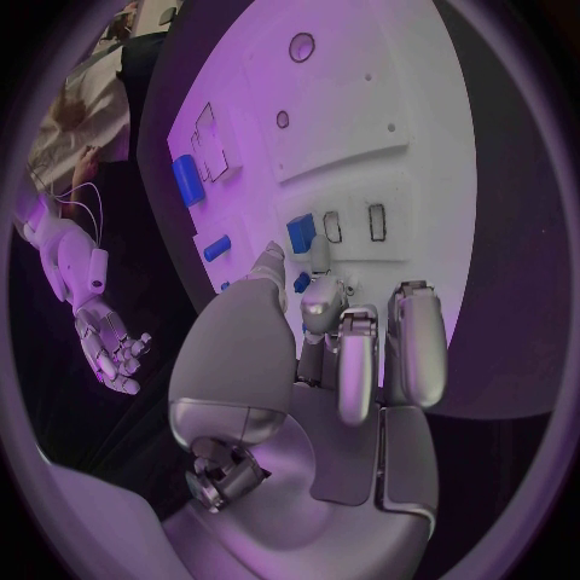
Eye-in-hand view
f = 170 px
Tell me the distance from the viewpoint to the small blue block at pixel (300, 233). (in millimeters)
Around 128 millimeters
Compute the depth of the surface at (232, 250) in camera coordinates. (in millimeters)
Around 217 millimeters
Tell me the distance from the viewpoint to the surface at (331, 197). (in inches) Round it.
Around 5 inches
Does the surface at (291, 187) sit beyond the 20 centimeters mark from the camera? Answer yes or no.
No
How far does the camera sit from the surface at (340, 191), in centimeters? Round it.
Around 12 centimeters
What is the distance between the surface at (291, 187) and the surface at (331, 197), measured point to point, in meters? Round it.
Around 0.04 meters
